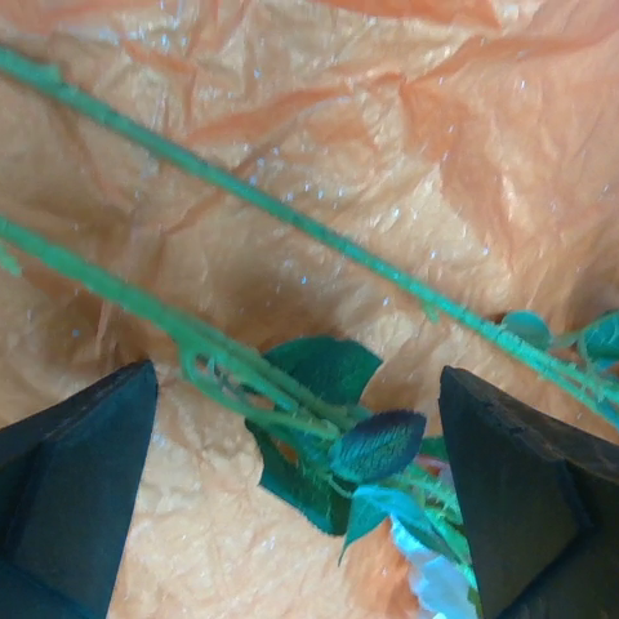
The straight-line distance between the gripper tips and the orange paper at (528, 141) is 4.4 in.
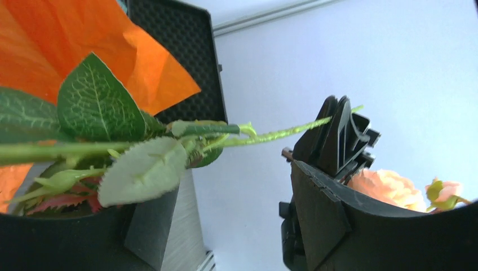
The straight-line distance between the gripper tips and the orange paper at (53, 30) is 6.3 in.
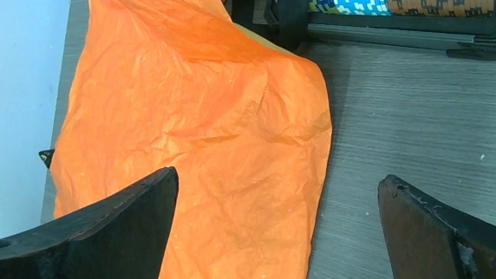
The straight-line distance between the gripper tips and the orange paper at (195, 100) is 13.2 in.
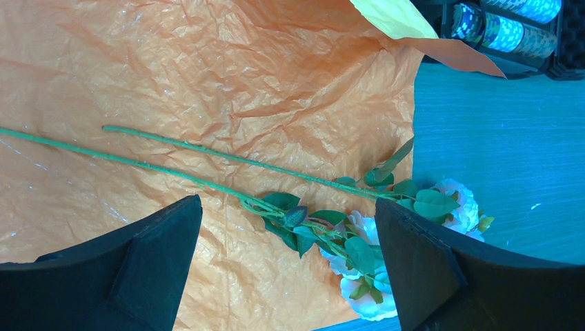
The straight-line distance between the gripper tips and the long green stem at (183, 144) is 7.3 in.
